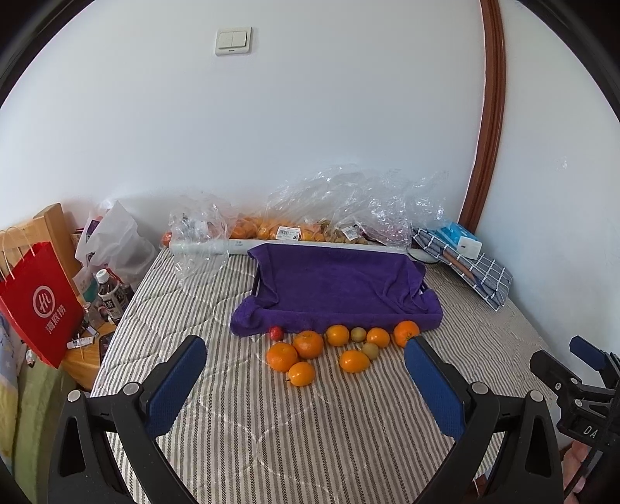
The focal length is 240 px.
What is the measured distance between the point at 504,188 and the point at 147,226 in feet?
3.78

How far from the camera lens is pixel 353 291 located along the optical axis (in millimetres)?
451

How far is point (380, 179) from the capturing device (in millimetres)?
527

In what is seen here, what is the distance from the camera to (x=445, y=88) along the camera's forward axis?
48.3cm

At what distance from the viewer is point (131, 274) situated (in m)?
0.51

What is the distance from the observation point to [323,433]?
9.03 inches

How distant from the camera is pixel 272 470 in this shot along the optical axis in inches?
7.24

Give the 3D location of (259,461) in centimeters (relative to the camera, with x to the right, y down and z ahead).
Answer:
(-5.3, 21.1, 19.1)

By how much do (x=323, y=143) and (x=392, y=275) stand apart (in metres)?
0.38

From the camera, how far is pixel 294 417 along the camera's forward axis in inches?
9.62

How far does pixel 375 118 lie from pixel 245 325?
59.7cm

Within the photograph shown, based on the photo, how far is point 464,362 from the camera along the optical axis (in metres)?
0.32

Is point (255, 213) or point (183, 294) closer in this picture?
point (183, 294)

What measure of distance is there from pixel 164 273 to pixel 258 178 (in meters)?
0.34

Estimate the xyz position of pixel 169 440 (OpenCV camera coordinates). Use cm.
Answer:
(-16.0, 20.1, 18.7)

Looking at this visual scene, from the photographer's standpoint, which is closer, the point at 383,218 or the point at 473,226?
the point at 383,218
